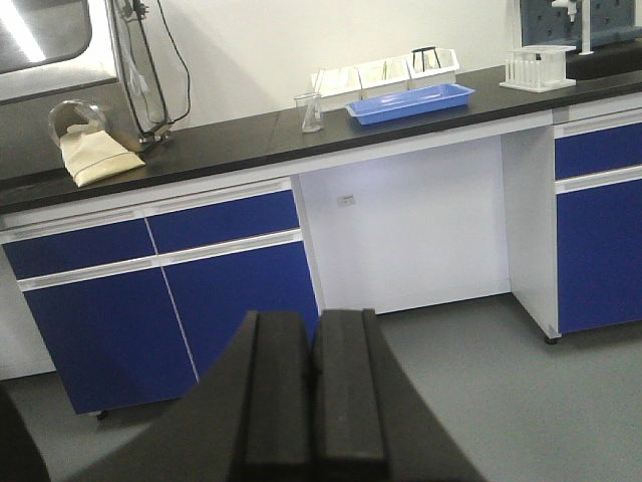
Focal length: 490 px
### Please tell me the depth of the spot at (58, 262) as seen from the camera. Give it in metres.
Depth: 1.31 m.

### Find the yellow cloth and give the pixel.
(95, 162)

